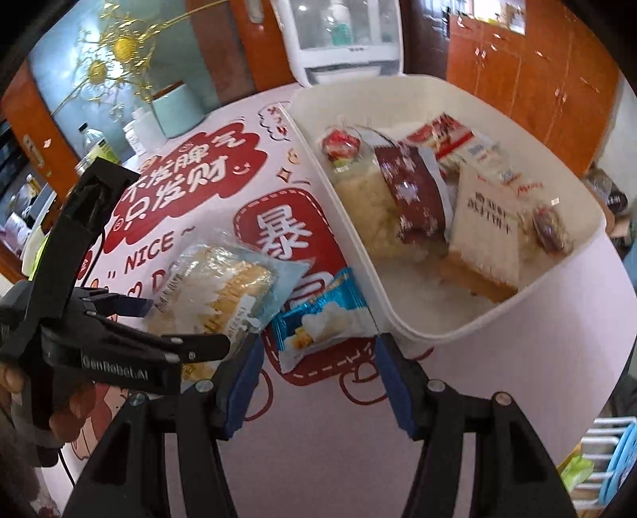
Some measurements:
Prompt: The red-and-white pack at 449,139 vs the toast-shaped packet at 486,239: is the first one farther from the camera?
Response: Yep

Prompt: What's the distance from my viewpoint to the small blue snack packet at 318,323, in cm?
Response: Around 14.8 centimetres.

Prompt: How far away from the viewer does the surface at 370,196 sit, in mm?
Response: The depth is 167 millimetres.

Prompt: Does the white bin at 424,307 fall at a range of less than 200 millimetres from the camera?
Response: Yep

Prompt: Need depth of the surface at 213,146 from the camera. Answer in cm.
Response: 36.3 centimetres from the camera.

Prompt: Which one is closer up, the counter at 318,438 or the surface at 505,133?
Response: The counter at 318,438 is closer to the camera.

